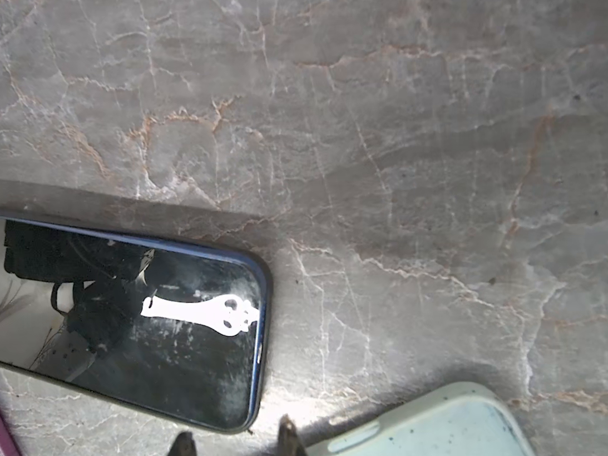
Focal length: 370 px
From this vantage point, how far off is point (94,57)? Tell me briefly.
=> 5.7 in from the camera.
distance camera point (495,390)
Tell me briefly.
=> Around 5.9 in.
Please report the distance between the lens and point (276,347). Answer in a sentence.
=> I'd estimate 6.1 in.
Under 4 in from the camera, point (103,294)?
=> no
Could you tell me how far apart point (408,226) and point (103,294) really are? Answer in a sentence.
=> I get 4.9 in.
